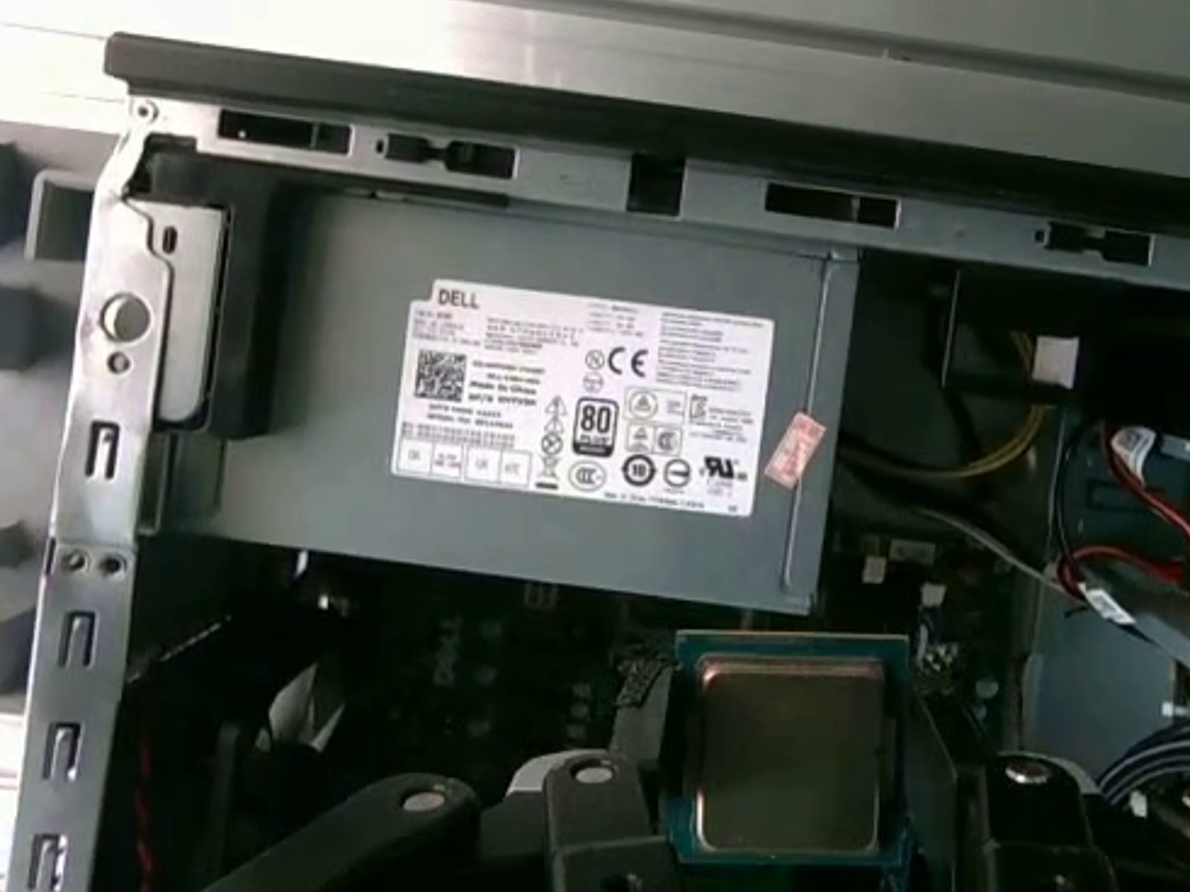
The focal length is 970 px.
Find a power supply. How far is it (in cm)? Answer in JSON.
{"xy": [518, 387], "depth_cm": 20.5}
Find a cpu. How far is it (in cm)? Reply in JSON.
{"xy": [790, 749], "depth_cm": 15.4}
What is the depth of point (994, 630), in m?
0.352
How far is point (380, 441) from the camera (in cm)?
20.5
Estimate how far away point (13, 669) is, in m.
0.323
